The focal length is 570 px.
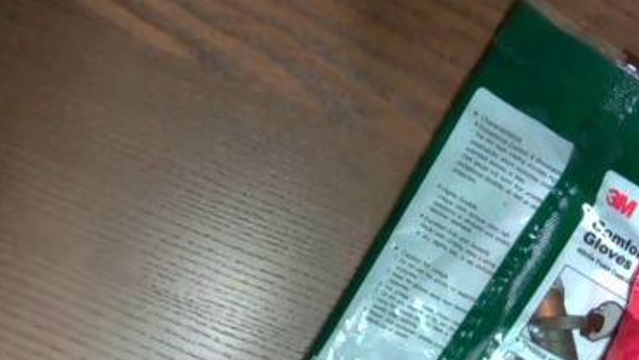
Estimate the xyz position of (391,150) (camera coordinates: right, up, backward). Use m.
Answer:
(0.033, 0.013, -0.256)

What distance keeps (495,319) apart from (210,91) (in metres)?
0.16

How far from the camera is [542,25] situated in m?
0.24

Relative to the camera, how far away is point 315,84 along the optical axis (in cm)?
25.4

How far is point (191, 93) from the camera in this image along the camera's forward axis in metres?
0.26

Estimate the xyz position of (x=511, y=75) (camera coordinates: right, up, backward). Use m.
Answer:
(0.085, 0.046, -0.245)

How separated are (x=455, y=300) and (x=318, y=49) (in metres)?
0.13

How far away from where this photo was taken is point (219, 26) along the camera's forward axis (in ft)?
0.83

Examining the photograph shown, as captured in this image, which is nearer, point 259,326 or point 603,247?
point 603,247

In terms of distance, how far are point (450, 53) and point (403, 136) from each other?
0.04 meters

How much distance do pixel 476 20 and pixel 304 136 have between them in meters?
0.09

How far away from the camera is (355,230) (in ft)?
0.86

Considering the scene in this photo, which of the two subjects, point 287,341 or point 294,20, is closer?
point 294,20

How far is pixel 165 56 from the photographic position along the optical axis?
256 mm

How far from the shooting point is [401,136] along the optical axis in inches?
10.04

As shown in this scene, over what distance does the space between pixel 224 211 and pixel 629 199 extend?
0.605 feet

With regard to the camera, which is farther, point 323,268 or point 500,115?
point 323,268

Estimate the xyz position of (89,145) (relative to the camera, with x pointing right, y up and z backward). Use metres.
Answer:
(-0.102, 0.015, -0.264)

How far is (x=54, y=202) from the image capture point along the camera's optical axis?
0.27 metres

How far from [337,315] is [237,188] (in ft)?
0.25

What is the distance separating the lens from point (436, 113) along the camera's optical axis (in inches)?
9.94
